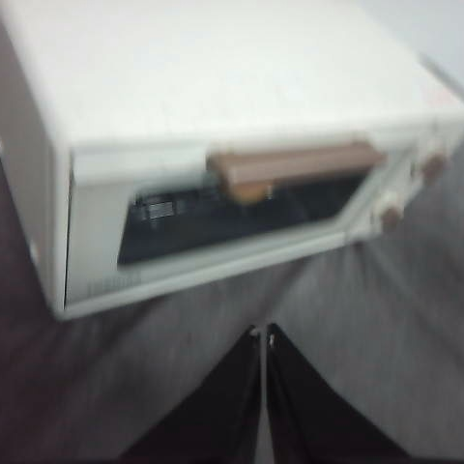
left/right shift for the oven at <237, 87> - 1.7cm to the left.
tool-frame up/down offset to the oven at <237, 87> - 6.0cm up.
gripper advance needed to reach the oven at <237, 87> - 18.1cm.
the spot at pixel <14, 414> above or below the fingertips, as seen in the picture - Below.
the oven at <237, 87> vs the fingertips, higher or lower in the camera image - Higher.
